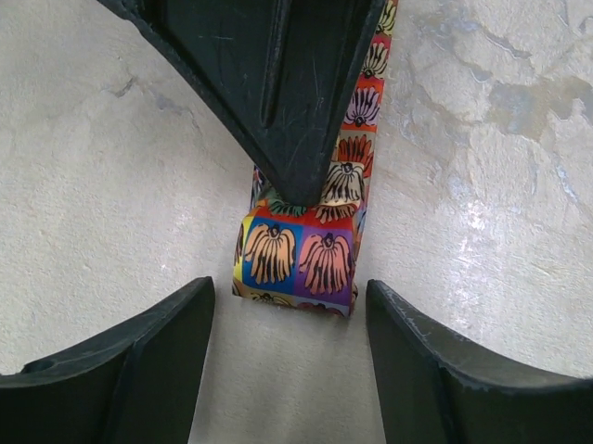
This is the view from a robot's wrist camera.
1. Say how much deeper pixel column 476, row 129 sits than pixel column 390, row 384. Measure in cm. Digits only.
6.3
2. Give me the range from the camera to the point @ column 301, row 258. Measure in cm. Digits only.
12.8
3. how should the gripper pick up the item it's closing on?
Close the fingers gently on its sides so it doesn't get crushed or creased.
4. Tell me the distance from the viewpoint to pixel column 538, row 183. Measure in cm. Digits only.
16.2
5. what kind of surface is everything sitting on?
A light grey, blotchy surface that looks like worn concrete or stone.
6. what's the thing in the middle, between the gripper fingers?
a colorful patterned strip, curled at the end
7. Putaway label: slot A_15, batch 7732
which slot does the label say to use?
The label says slot A_15.
